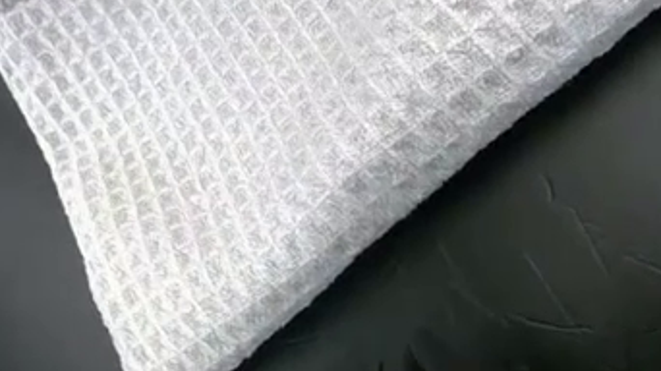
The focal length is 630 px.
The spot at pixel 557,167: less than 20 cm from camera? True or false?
True.
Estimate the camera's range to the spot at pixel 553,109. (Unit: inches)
5.5 in.
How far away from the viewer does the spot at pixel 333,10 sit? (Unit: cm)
15.6 cm.
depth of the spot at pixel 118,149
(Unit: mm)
181 mm.
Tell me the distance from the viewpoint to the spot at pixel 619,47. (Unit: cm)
13.5 cm.
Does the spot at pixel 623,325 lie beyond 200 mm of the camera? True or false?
False.
